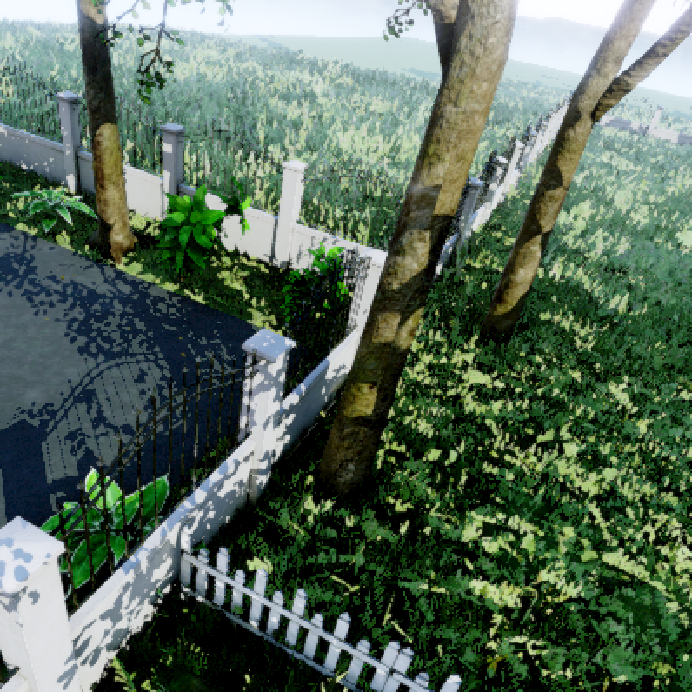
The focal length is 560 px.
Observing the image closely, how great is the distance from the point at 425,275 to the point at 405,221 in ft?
1.98

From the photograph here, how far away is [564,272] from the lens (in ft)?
51.6

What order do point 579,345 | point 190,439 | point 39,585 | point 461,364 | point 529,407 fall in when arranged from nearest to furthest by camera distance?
1. point 39,585
2. point 190,439
3. point 529,407
4. point 461,364
5. point 579,345

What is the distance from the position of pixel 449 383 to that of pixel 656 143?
38.5 metres

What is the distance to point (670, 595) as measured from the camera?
7.38m

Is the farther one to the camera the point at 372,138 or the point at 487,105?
the point at 372,138

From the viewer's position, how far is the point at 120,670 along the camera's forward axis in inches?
211

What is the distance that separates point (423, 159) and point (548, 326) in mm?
8157

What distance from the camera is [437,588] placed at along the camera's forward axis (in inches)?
254

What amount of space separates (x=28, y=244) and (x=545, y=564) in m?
12.3

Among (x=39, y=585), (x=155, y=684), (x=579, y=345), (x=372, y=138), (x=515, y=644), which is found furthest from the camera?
(x=372, y=138)

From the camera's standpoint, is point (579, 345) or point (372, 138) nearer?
point (579, 345)

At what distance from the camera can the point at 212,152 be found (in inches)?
759

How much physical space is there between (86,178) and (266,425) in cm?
1178

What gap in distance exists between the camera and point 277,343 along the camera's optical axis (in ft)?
20.1

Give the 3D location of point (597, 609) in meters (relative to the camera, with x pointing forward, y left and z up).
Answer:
(6.85, -3.09, -3.26)

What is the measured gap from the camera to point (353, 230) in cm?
1505

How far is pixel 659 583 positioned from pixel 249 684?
5.22 metres

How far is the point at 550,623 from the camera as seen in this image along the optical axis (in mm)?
6358

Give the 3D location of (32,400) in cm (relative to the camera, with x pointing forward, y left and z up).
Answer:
(829, 482, -85)

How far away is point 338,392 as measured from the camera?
9.54 meters

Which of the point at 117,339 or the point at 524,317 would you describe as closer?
the point at 117,339

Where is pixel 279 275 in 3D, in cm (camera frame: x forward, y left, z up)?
(1329, 161, 165)
